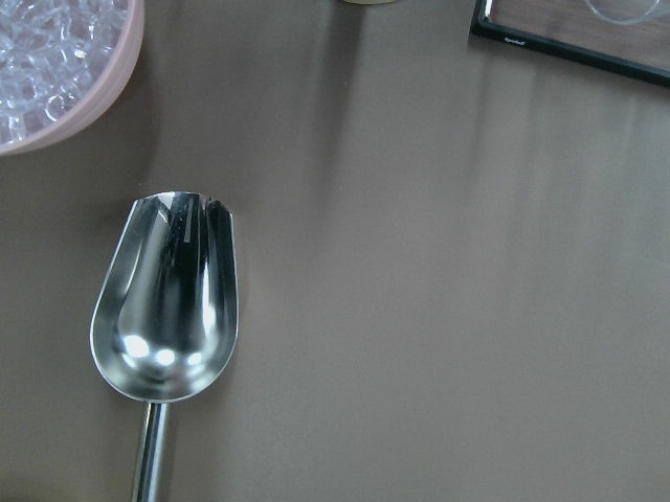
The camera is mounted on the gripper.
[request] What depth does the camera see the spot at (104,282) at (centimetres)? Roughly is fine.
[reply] Depth: 33 centimetres.
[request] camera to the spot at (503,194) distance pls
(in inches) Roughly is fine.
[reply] It's 15 inches away.
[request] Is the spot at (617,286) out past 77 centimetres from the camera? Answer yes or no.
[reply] no
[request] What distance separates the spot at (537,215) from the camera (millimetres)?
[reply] The camera is 383 millimetres from the spot at (537,215).
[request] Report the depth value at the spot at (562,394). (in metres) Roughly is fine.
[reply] It's about 0.39 metres away.
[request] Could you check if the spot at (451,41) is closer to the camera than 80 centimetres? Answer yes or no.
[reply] yes
